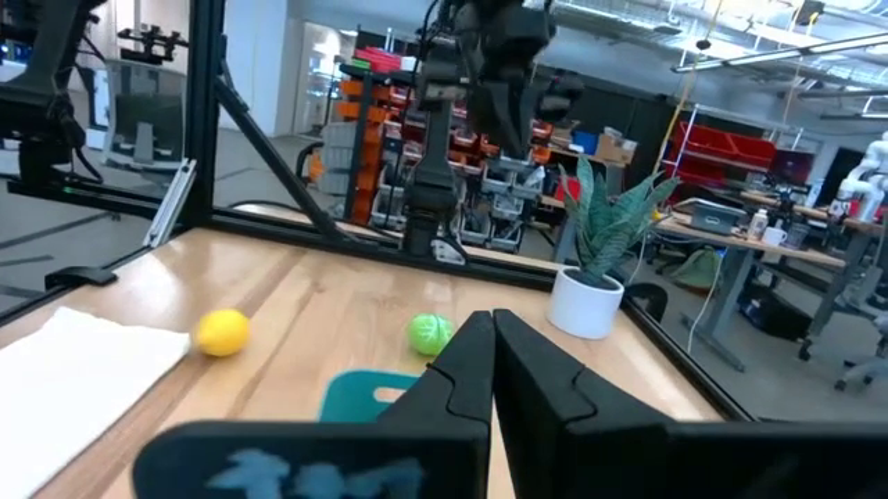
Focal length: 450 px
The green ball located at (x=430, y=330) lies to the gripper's left.
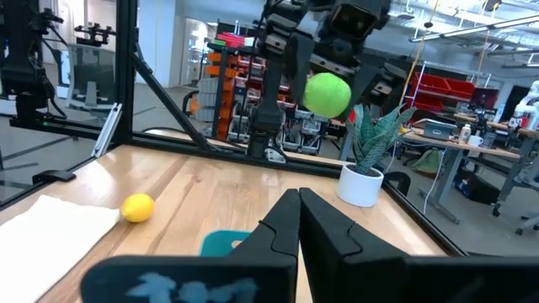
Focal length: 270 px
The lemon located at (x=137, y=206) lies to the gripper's left.
